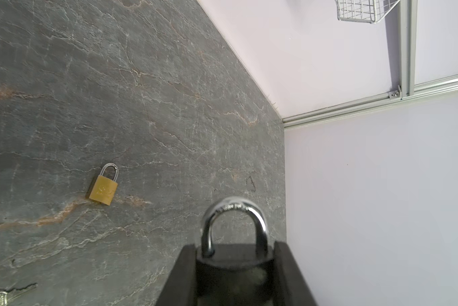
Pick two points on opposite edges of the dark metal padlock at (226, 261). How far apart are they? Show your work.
True size ~ 2.7 cm
Edges: (196, 262), (272, 261)
Apparent size = sqrt((272 - 196)**2 + (262 - 261)**2) = 76 px
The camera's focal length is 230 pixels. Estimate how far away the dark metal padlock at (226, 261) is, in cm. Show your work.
Distance from the camera = focal length * true size / apparent size = 230 * 2.7 / 76 = 8.2 cm
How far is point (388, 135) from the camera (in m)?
0.70
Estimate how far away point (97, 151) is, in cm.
25.5
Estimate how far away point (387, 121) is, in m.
0.72
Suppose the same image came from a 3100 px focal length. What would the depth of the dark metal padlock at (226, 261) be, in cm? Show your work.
Distance from the camera = focal length * true size / apparent size = 3100 * 2.7 / 76 = 110.1 cm
